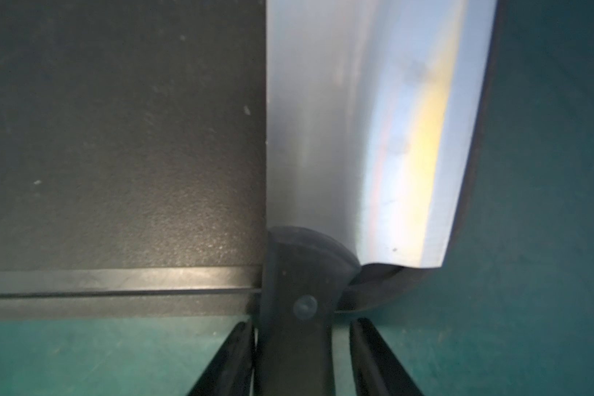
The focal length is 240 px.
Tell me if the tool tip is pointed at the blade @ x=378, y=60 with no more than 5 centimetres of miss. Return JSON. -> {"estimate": false}
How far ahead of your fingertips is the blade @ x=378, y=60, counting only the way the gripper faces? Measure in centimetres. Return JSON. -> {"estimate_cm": 2.3}
